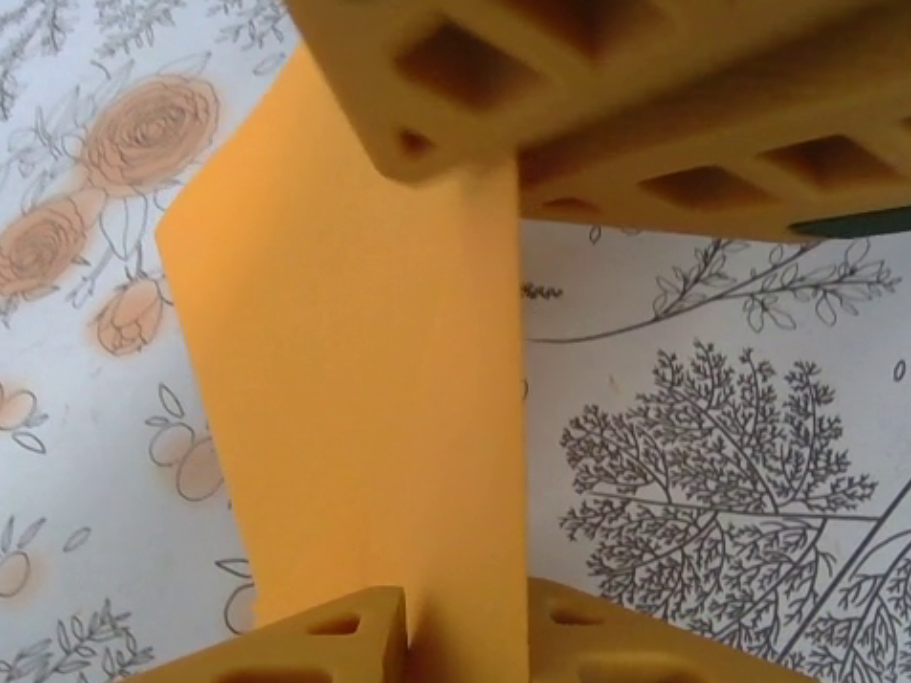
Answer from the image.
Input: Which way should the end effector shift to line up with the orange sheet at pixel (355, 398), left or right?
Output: Left.
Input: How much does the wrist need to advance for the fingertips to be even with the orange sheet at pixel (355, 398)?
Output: Around 0.032 m.
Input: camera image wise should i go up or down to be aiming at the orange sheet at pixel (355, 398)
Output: Up.
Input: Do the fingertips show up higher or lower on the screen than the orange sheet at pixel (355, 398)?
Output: Lower.
